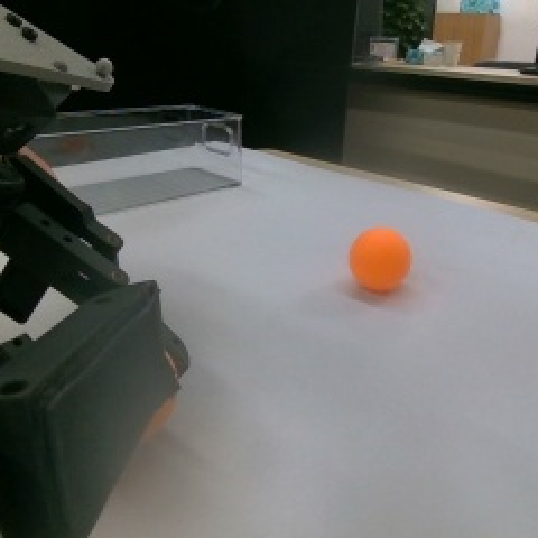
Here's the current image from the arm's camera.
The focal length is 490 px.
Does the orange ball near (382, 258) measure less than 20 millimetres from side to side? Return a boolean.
False
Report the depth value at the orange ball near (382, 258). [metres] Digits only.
0.296
